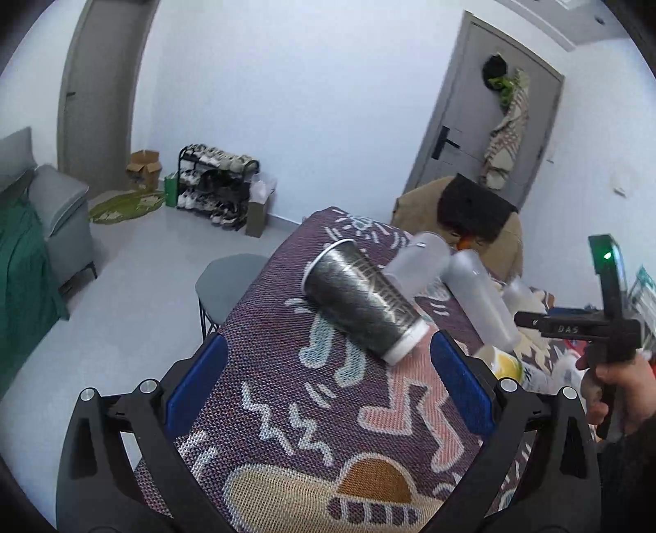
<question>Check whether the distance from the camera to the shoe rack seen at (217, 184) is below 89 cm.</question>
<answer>no</answer>
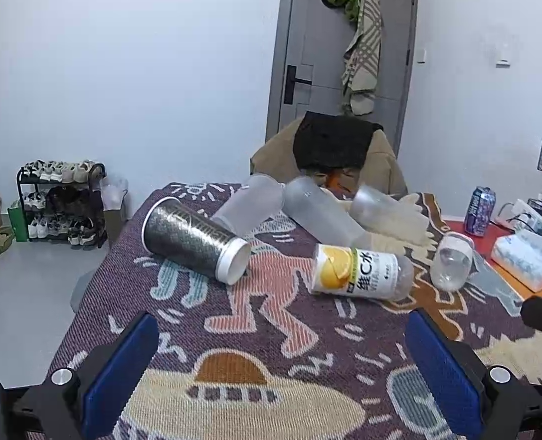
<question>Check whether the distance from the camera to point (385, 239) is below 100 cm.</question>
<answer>yes</answer>
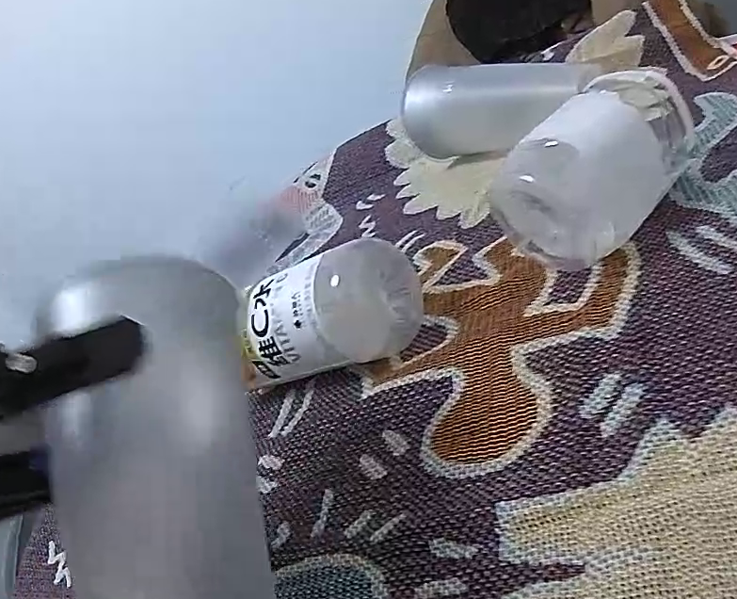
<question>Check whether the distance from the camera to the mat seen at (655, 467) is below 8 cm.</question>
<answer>no</answer>
